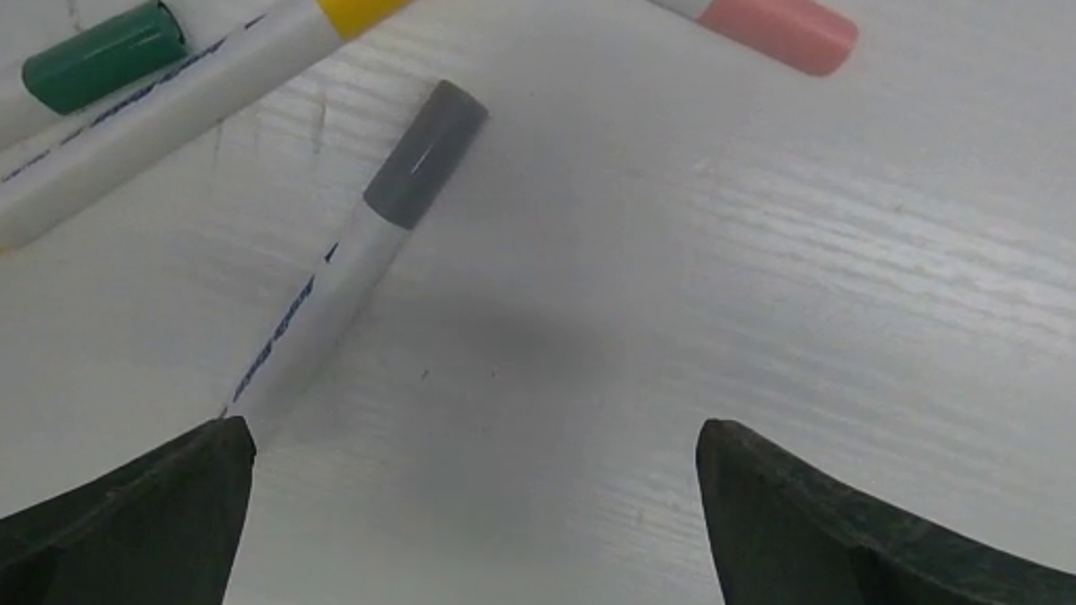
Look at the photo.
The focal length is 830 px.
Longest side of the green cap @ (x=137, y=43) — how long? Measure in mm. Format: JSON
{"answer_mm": 32}

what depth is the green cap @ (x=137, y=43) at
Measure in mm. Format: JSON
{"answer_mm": 162}

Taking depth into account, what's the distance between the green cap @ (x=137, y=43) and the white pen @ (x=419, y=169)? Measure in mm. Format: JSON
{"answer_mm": 60}

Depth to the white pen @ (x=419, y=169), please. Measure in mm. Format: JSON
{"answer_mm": 174}

